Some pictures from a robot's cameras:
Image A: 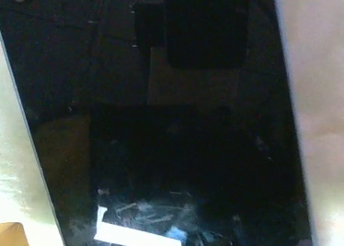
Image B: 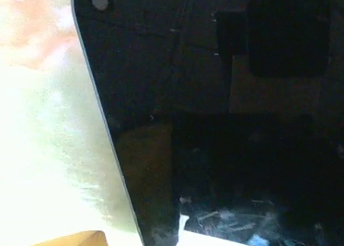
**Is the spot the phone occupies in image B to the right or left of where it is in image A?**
Right

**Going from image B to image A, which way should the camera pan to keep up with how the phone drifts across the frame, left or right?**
Left

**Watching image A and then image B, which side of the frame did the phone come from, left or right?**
Left

